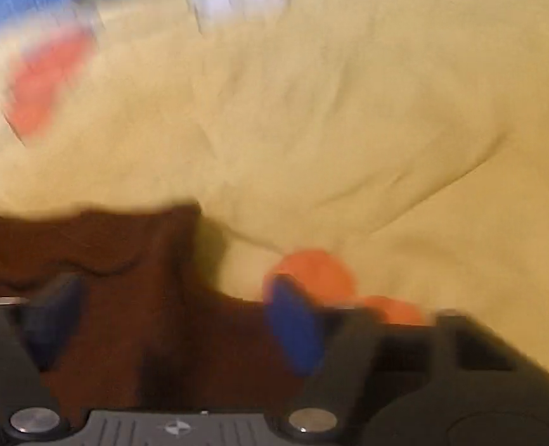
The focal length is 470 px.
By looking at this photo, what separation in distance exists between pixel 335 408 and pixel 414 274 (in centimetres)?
12.9

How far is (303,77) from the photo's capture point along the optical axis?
0.277 meters

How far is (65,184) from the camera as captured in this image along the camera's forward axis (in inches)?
10.67

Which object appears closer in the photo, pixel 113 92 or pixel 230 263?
pixel 230 263

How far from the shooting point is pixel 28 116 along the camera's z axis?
13.07 inches

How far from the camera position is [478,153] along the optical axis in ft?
0.699

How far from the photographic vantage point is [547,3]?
0.267 metres

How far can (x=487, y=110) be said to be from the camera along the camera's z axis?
227 mm

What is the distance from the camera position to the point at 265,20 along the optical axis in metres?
0.328

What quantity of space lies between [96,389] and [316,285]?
0.101 metres

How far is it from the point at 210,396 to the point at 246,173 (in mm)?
117

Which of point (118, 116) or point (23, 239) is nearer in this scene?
point (23, 239)

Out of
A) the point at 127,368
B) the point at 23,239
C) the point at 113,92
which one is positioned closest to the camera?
the point at 127,368

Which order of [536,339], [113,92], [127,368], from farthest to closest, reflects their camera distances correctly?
1. [113,92]
2. [127,368]
3. [536,339]

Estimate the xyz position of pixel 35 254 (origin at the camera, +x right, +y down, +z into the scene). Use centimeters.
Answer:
(-12.7, 2.0, 23.1)

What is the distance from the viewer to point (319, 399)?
0.069 metres

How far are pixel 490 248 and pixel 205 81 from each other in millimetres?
207

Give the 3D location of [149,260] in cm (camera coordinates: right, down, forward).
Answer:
(-5.7, 1.8, 21.1)

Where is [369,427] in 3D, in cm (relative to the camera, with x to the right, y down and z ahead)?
(1.5, 2.9, 6.3)

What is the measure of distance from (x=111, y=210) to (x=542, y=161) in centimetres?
21.9

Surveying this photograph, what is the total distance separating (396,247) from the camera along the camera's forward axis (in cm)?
19.6

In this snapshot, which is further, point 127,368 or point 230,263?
point 230,263

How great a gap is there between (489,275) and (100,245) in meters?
0.180
